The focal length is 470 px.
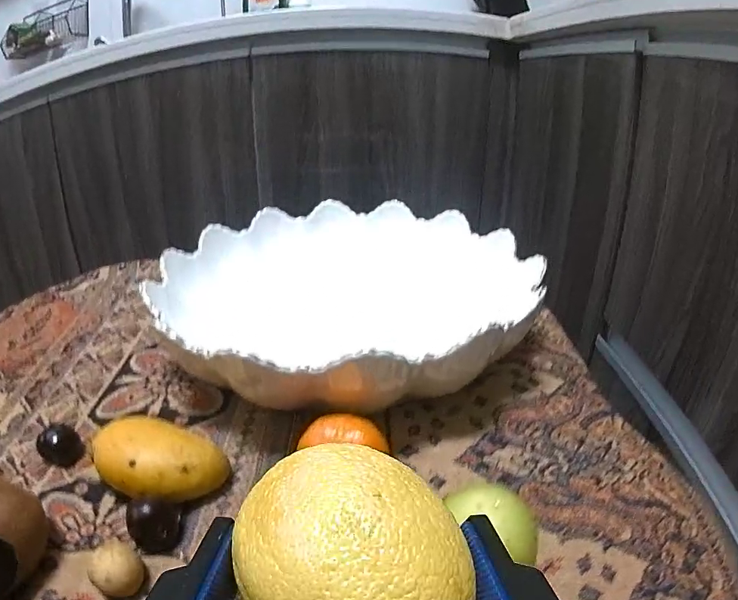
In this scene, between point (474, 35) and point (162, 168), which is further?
point (162, 168)

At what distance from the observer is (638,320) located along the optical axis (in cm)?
42.4

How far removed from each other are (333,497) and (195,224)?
820 mm

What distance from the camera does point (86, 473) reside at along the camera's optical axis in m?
0.221

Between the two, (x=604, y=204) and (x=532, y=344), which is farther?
(x=604, y=204)

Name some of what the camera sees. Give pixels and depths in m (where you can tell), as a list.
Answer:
- big yellow citrus [355, 562]: 0.074 m
- yellow mango [160, 460]: 0.195 m
- small pale fruit [115, 568]: 0.148 m
- green apple [502, 521]
- white scalloped bowl [342, 374]: 0.212 m
- kiwi [14, 525]: 0.144 m

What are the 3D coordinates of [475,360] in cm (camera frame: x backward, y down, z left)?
(-23.5, 3.0, -5.5)

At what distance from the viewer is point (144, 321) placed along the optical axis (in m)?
0.384

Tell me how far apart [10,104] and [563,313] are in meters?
1.044

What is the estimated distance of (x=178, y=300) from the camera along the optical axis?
327mm

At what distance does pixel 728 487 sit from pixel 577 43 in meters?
0.519

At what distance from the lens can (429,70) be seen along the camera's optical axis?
0.724 meters

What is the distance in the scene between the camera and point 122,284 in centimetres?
46.6

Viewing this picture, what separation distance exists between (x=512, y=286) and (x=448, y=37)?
0.576 meters

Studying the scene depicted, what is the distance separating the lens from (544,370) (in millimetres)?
313

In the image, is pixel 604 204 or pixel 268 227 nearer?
pixel 268 227

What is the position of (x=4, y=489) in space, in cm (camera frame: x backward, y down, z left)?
(-15.8, 7.9, 17.4)

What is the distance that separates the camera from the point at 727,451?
0.897ft
